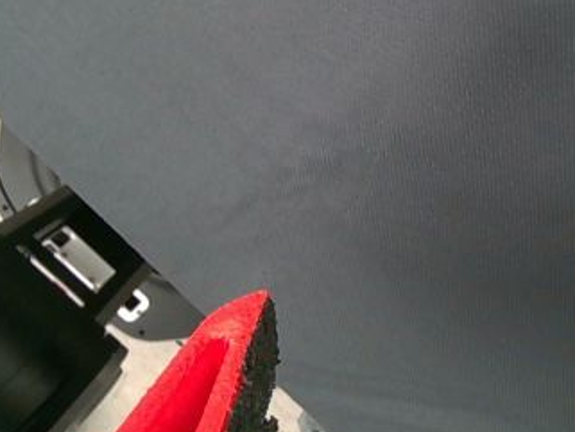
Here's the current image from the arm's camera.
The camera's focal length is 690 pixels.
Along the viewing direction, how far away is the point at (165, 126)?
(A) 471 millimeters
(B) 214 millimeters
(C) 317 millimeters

B

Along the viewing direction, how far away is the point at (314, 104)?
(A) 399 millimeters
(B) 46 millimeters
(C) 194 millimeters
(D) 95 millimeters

C

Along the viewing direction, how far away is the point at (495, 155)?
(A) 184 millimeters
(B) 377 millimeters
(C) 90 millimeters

A

